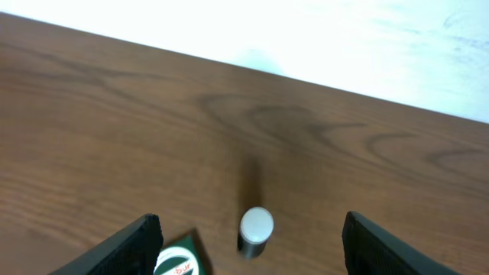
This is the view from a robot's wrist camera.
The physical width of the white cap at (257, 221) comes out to 3.0 cm.
